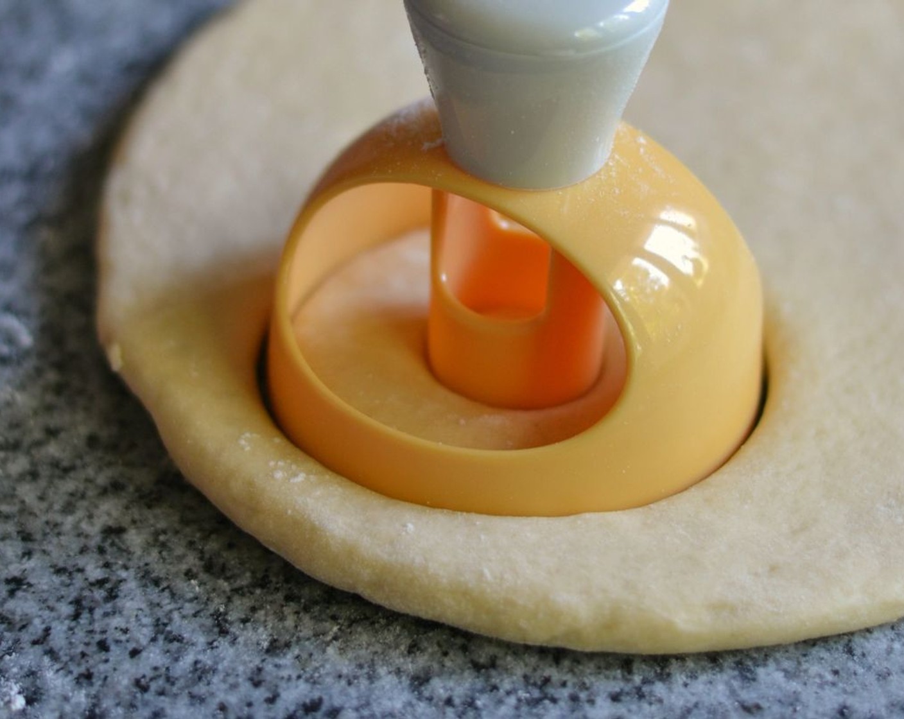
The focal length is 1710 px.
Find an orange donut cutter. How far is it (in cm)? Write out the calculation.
Pixel: (534, 324)
Edge pixels: (277, 280), (762, 360)
Size in the image = √((762 − 277)² + (360 − 280)²) = 492 px
Real size ≈ 7.5 cm
Depth = focal length × real size ÷ size in the image = 1710 × 7.5 ÷ 492 = 26.1 cm
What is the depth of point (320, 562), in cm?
25.3
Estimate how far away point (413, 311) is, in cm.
29.3
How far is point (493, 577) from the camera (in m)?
0.247
